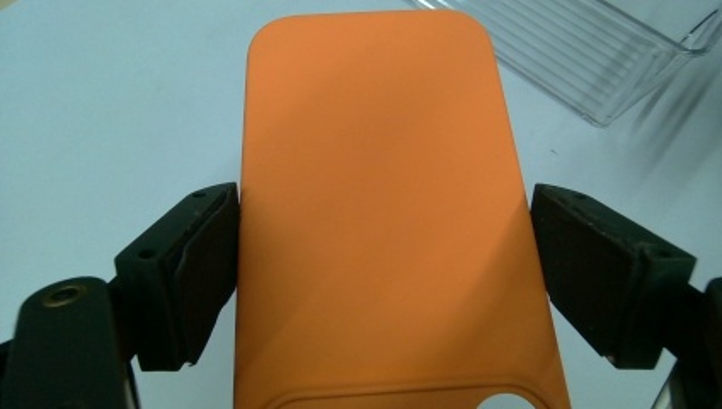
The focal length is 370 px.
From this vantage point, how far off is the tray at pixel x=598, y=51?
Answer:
27.4 cm
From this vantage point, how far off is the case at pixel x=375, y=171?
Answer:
9.0 cm
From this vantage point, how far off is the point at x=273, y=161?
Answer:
9.1 cm
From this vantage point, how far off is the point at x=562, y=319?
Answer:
21.1 cm
